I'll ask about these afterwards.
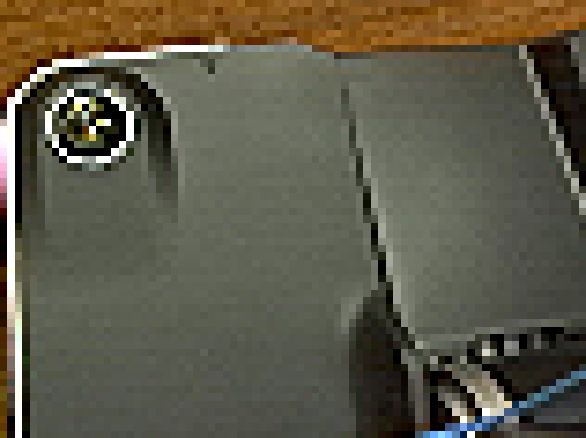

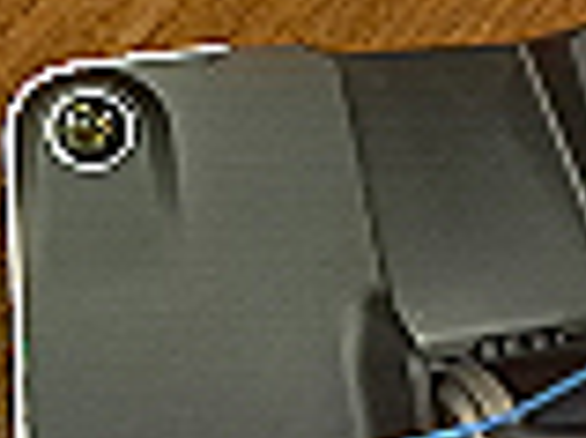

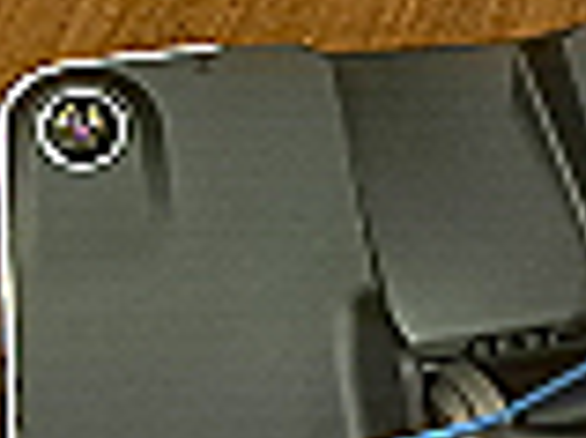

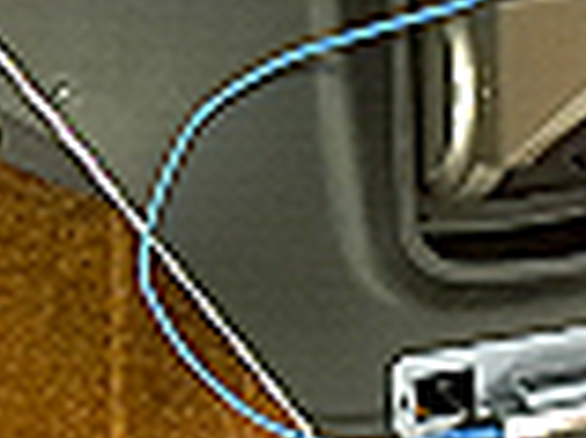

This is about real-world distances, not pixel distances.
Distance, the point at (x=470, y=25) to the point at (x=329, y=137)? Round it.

0.10 m

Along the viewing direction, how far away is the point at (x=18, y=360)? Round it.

0.70 m

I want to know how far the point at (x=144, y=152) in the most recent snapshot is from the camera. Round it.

0.37 m

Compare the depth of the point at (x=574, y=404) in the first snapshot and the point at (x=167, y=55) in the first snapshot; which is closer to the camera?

the point at (x=574, y=404) in the first snapshot

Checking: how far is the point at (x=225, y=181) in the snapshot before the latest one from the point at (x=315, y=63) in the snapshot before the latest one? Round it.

0.11 m

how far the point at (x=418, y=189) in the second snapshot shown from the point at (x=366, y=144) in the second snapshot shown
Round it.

0.05 m

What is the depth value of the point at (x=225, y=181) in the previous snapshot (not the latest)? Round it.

0.45 m

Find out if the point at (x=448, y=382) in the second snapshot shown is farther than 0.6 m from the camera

no

